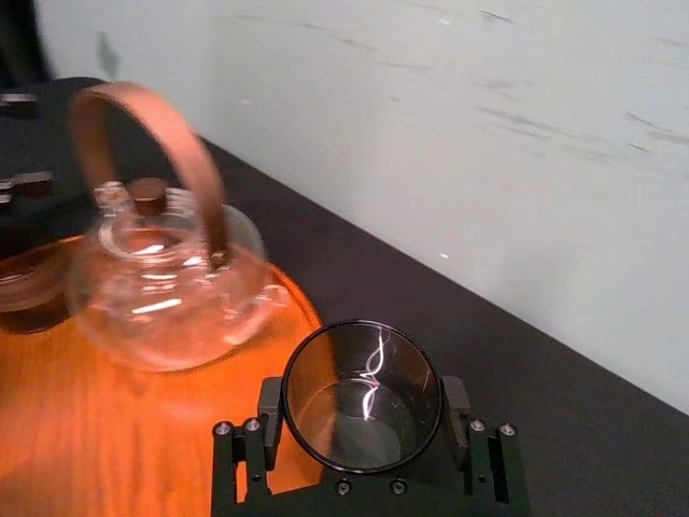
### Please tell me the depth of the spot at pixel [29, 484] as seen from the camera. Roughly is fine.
10 inches

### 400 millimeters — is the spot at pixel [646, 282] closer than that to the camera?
Yes

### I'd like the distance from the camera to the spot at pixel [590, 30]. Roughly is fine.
10 inches

